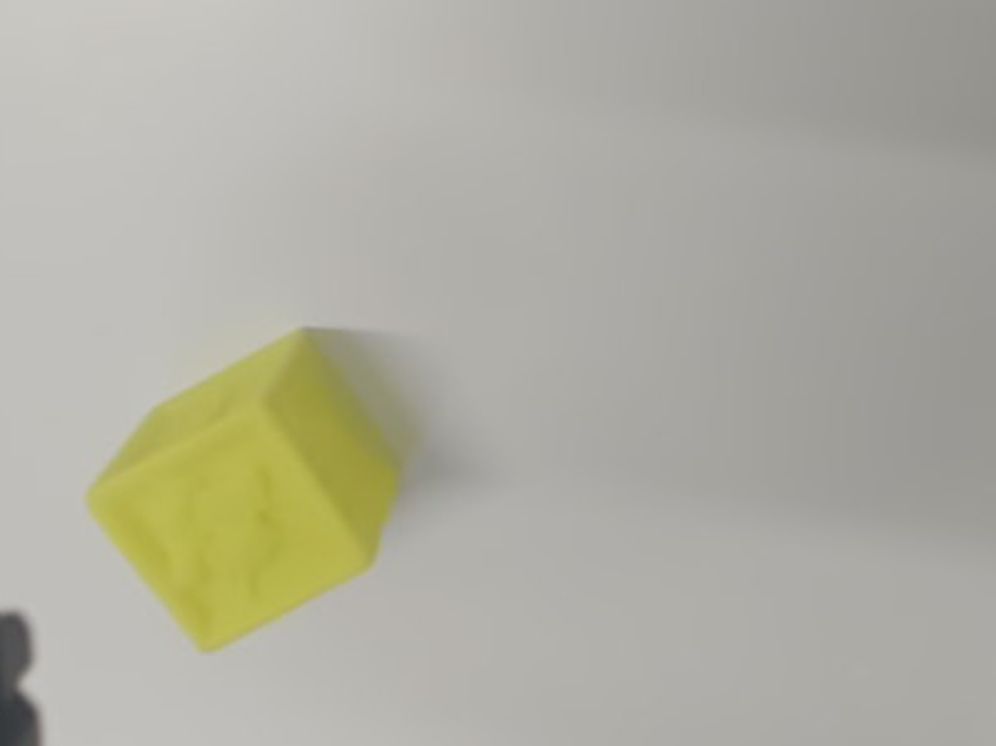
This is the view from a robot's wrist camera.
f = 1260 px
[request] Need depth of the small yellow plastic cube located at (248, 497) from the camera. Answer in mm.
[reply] Around 321 mm.
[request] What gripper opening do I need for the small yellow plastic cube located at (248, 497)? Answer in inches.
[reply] Around 2.9 in.
